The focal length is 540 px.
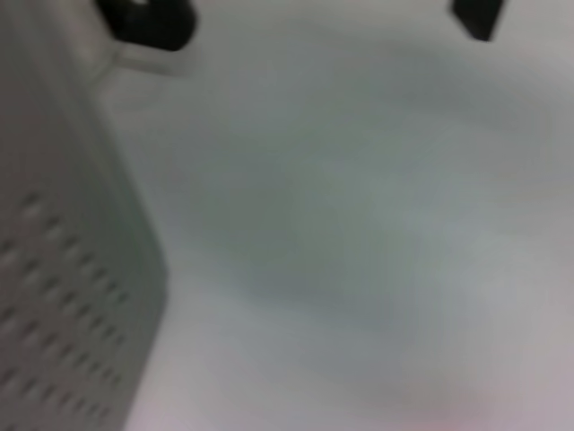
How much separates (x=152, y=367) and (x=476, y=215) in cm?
14.4

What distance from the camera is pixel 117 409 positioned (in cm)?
17.1

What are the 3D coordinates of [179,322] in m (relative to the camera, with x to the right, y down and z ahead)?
(-0.039, 0.040, 0.212)

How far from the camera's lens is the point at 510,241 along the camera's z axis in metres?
0.225

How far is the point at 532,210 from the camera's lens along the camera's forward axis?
23.1 centimetres

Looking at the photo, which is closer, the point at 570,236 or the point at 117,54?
the point at 570,236

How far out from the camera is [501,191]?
0.235 m

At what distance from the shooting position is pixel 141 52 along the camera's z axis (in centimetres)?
27.1

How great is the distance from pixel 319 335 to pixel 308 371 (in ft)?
0.046

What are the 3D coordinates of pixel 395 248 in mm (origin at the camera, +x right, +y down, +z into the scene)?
(47, 12, 224)

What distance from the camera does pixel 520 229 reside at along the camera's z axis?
0.745 ft

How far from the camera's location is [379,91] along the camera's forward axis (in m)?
0.259

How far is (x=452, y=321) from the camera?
0.211 meters

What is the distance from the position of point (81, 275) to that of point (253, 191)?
11.7 cm

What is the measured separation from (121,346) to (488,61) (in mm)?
212

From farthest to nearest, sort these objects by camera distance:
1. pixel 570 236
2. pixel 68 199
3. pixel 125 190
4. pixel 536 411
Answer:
1. pixel 570 236
2. pixel 536 411
3. pixel 125 190
4. pixel 68 199

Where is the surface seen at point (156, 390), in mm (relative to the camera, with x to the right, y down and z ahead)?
(-46, 63, 202)

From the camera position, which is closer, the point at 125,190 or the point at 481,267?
the point at 125,190

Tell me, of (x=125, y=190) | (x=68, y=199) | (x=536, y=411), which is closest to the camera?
(x=68, y=199)

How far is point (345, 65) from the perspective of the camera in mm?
266

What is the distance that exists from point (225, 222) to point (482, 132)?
4.82 inches

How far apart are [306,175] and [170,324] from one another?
0.279ft
